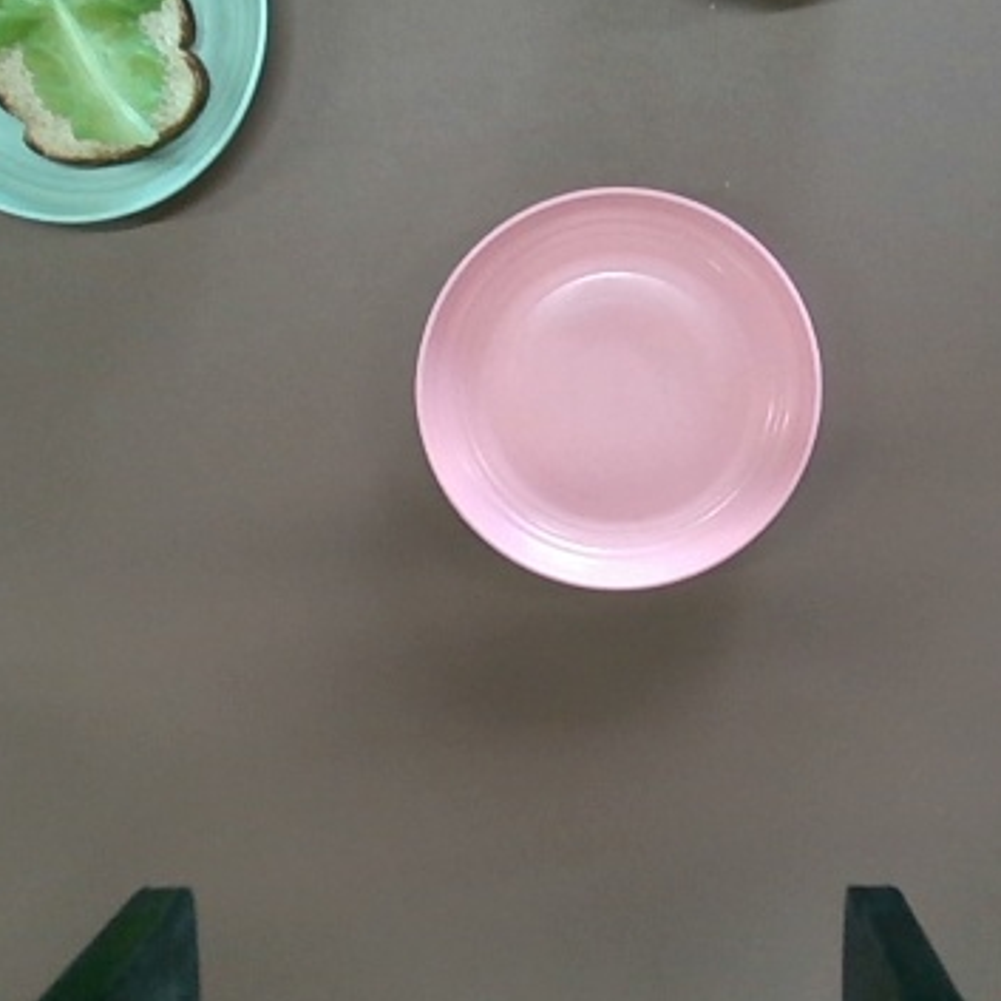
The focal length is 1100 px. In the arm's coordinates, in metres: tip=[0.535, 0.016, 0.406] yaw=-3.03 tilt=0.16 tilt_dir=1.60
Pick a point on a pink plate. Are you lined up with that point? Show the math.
Pink plate: pixel (619, 387)
Where the gripper would land: (583, 420)
Error right in the image ≈ 0.018 m
Error up in the image ≈ 0.017 m
Image right, in the arm's axes = (cos(yaw), sin(yaw)) = (cos(-3.03), sin(-3.03)) = (-0.994, -0.111)
Image up, in the arm's axes = (-sin(yaw), cos(yaw)) = (0.111, -0.994)
Move = error right × image right + error up × image up = 0.018 × (-0.994, -0.111) + 0.017 × (0.111, -0.994) = (-0.016, -0.019) m
Target = tip + move = (0.535, 0.016) + (-0.016, -0.019) = (0.519, -0.003) m
Distance to move = √((-0.016)² + (-0.019)²) = 0.025 m
Lined up (within 0.02 m)? 0.025 ≥ 0.02, so no
